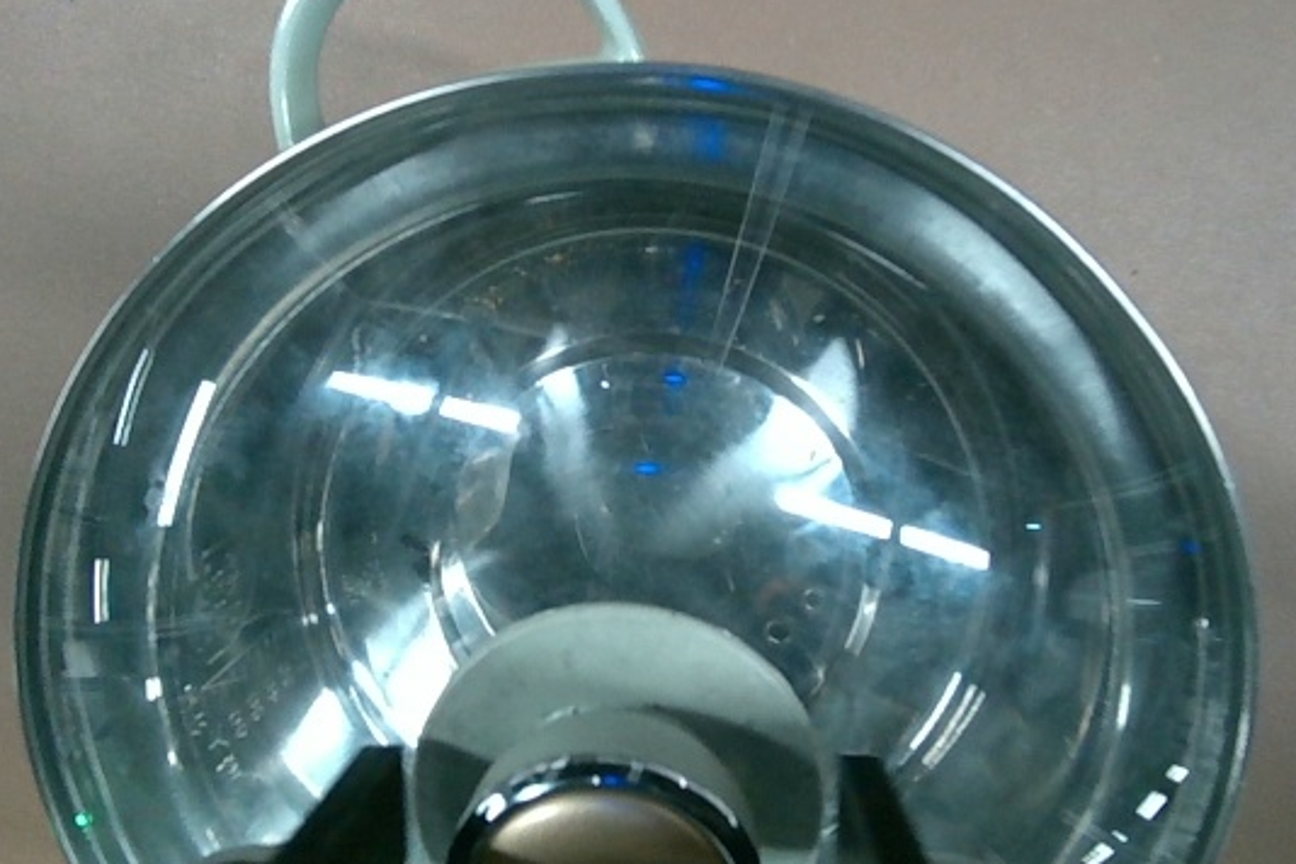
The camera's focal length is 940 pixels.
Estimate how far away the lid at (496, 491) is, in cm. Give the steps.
Real span ≈ 21.9 cm
Edges: (36, 484), (1230, 504)
Apparent span = √((1230 − 36)² + (504 − 484)²) = 1194 px
Depth = focal length × real span ÷ apparent span = 940 × 21.9 ÷ 1194 = 17.2 cm
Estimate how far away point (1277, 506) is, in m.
0.31
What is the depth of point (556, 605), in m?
0.21
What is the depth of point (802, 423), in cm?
19.1
